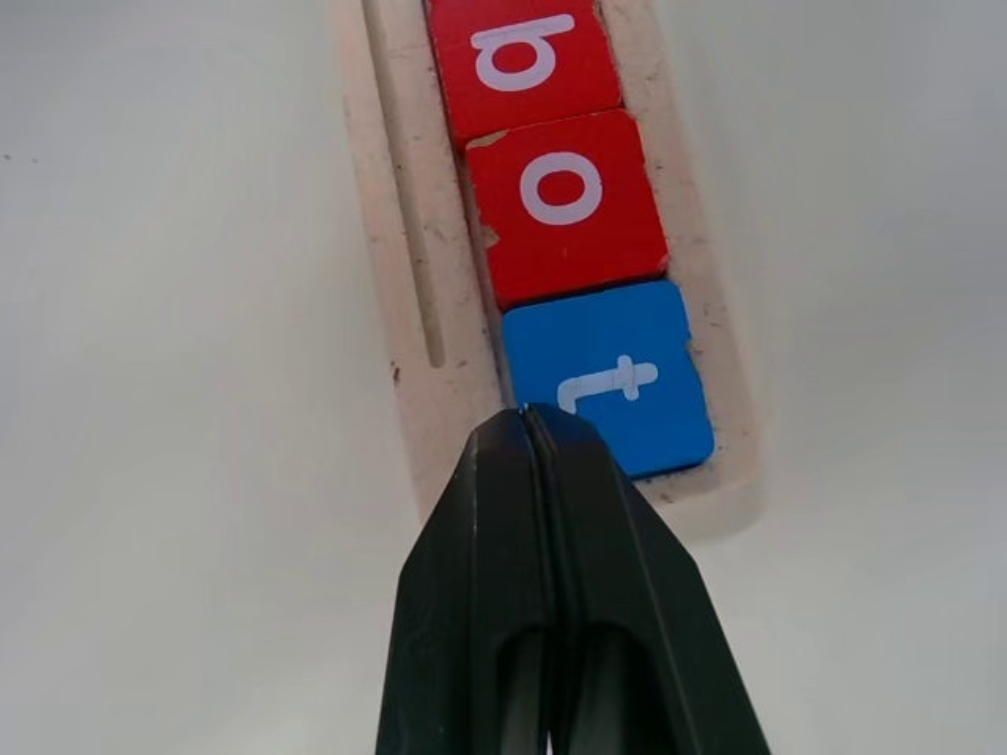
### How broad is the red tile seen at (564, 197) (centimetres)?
around 2.9 cm

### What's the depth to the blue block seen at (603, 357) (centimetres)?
around 10.1 cm

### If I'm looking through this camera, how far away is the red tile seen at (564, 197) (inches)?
around 4.1 in

